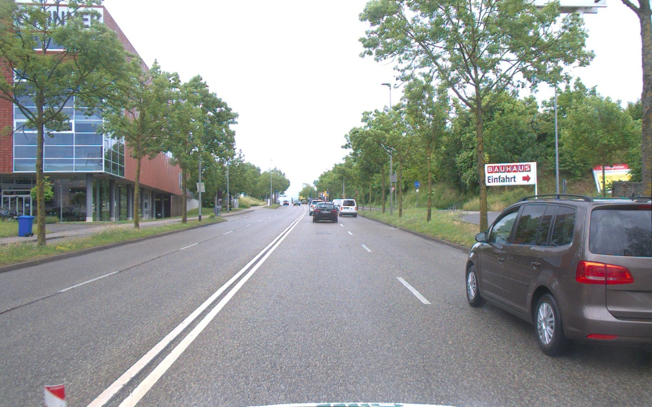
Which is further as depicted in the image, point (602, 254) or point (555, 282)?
point (555, 282)

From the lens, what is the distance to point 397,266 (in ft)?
43.9

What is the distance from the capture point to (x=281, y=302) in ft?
27.8

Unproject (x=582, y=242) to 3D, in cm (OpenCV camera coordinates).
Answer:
(241, 39, 526)

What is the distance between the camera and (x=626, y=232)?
183 inches

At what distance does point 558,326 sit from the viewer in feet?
18.1

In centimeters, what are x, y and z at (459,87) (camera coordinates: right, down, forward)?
(436, -366, 1863)

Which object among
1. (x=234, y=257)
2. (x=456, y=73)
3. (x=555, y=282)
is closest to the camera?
(x=555, y=282)

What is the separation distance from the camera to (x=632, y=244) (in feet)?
15.0

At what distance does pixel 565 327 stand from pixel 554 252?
753mm

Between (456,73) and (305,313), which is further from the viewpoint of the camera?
(456,73)

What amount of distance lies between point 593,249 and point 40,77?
17.9 metres

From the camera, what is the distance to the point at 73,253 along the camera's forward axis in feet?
59.2

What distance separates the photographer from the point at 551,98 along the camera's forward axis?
5125cm

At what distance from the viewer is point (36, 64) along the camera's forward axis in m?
16.0

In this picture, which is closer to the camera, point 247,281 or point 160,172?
point 247,281

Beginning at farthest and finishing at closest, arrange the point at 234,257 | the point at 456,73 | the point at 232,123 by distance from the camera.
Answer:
the point at 232,123 → the point at 456,73 → the point at 234,257

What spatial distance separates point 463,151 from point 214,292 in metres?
50.1

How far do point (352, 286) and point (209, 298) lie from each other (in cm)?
272

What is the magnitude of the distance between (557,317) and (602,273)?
98 centimetres

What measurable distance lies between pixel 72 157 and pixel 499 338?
1916 inches

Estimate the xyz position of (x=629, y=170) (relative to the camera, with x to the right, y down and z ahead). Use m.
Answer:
(15.23, -1.46, 27.97)

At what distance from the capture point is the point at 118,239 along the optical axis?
23.4 meters
